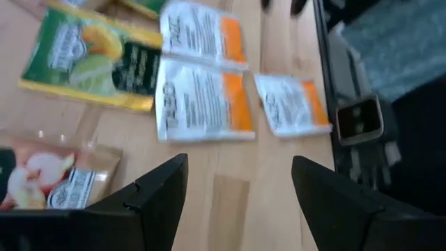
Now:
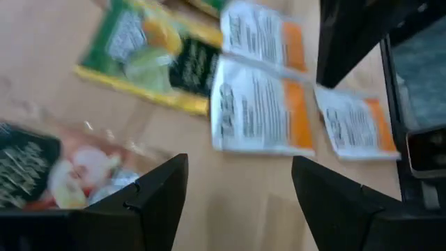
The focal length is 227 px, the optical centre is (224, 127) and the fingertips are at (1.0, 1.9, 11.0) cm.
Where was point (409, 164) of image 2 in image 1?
[338, 134]
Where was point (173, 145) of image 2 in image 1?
[122, 141]
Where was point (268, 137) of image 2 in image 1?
[209, 125]
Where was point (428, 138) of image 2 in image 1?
[351, 111]
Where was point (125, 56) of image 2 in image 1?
[67, 66]
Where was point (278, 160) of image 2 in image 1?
[220, 143]
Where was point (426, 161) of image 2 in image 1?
[350, 130]
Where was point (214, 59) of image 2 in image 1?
[156, 60]
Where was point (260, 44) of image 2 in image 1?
[199, 41]
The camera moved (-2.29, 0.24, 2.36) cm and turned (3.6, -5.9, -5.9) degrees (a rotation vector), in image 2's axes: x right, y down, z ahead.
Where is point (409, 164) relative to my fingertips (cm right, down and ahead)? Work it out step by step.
Same point in image 1: (338, 134)
Lens distortion: small
Corrected for the turn = (338, 134) rotated by (-3.6, 5.9, 5.9) degrees = (368, 163)
Disparity in x = 368 − 409 = -41 px
Pixels from centre = 368 − 224 = 144 px
Depth = (focal length × move right − pixels from centre × move ahead) ÷ disparity = (227 × (-2.29) − 144 × 2.36) ÷ (-41) = (-519.83 − 339.84) ÷ (-41) = -859.67 ÷ (-41) = 21.0 cm
Right of the camera ≈ 17.4 cm
Down from the camera ≈ 3.4 cm
From the fingertips = (right, down, depth) − fingertips = (17.4, 3.4, 21.0) − (1.0, 1.9, 11.0) = (16.4, 1.5, 10.0) cm
Is that point where the fingertips would close? no
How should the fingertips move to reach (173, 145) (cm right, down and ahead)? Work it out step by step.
Same point in image 1: (122, 141)
Lens distortion: small
Corrected for the turn = (122, 141) rotated by (-3.6, 5.9, 5.9) degrees = (147, 145)
Disparity in x = 147 − 173 = -26 px
Pixels from centre = 147 − 224 = -77 px
Depth = (focal length × move right − pixels from centre × move ahead) ÷ disparity = (227 × (-2.29) − (-77) × 2.36) ÷ (-26) = (-519.83 − (-181.72)) ÷ (-26) = -338.11 ÷ (-26) = 13.0 cm
Right of the camera = (x − centre x) × depth ÷ focal length = (173 − 224) × 13.0 ÷ 227 = -2.9 cm
Down from the camera = (y − centre y) × depth ÷ focal length = (145 − 127) × 13.0 ÷ 227 = 1.0 cm
From the fingertips = (right, down, depth) − fingertips = (-2.9, 1.0, 13.0) − (1.0, 1.9, 11.0) = (-3.9, -0.9, 2.0) cm
Is that point where the fingertips would close? no
